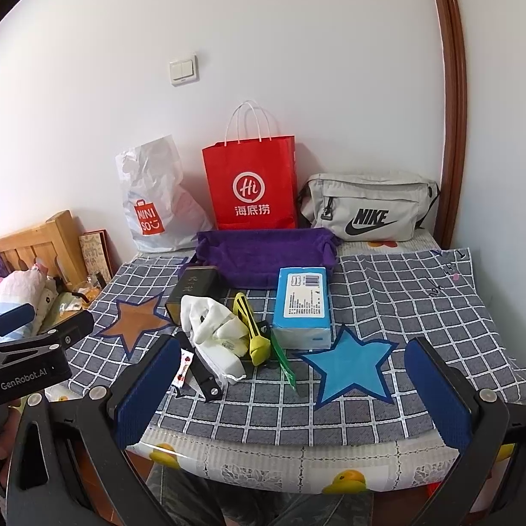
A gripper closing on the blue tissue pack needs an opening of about 88 mm.
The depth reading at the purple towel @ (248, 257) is 662 mm.
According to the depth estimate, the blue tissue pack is 388 mm from the camera.
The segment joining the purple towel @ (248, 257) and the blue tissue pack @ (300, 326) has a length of 320 mm.
